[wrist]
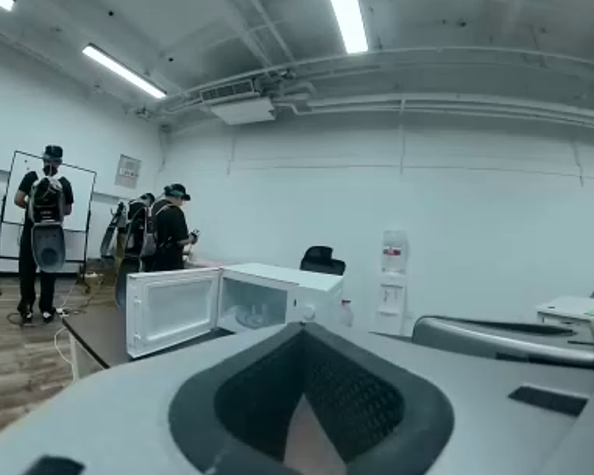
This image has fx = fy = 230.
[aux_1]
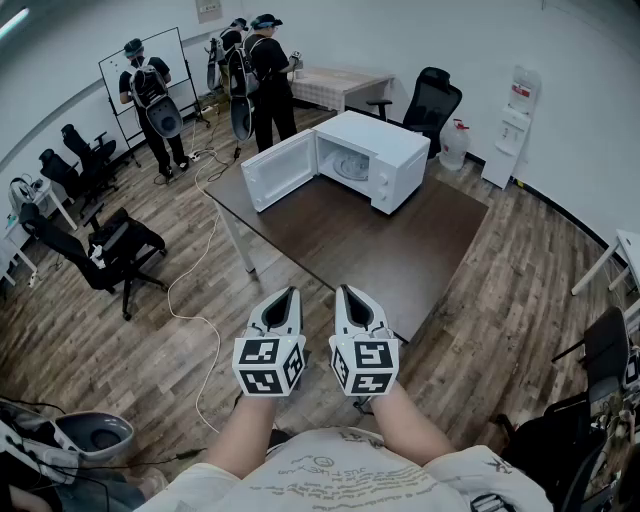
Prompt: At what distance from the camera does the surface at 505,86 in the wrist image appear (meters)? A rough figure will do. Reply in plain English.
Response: It's roughly 2.0 m from the lens.

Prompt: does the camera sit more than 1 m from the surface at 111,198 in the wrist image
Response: yes

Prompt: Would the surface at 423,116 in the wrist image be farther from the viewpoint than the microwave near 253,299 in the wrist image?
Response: yes

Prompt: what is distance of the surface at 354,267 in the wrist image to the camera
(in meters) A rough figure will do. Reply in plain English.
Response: 2.8 m, roughly.

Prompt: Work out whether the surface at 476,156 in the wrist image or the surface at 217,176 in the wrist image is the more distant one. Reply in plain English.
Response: Farther: the surface at 217,176 in the wrist image

